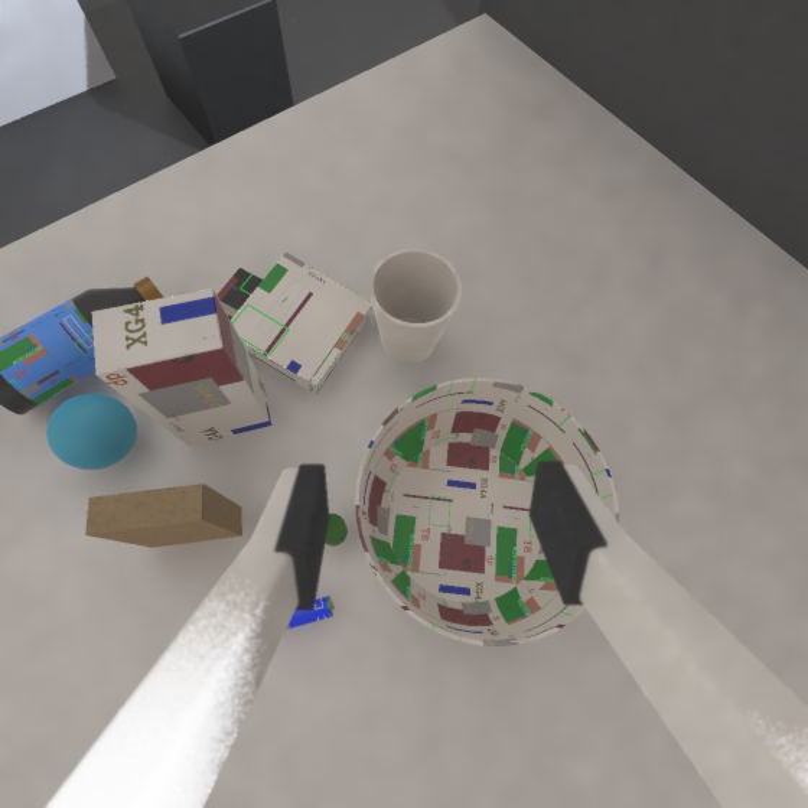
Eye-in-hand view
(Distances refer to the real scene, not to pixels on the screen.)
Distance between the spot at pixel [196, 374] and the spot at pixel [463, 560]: 9.1 inches
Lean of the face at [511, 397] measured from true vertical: 4 deg
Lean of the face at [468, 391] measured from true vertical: 4 deg
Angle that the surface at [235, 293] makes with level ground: 0 deg
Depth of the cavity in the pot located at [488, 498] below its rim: 3.3 inches
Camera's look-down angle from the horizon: 69 deg
